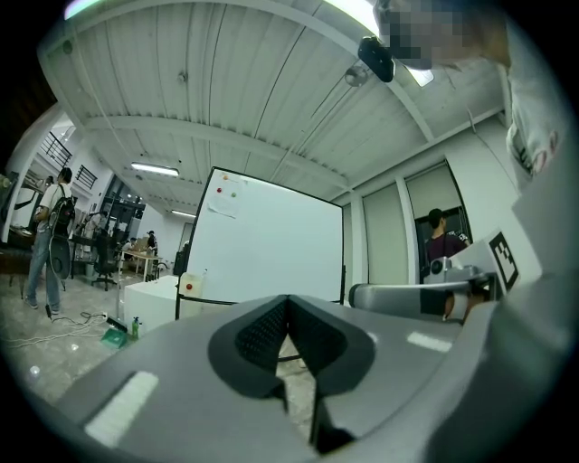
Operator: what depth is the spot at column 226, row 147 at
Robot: Its depth is about 1.81 meters.
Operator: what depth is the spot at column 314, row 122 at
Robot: Its depth is about 1.36 meters.
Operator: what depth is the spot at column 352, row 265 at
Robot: Its depth is about 2.26 meters.
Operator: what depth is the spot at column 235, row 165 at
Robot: Its depth is about 2.23 meters.
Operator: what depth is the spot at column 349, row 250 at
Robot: Its depth is about 2.38 meters.
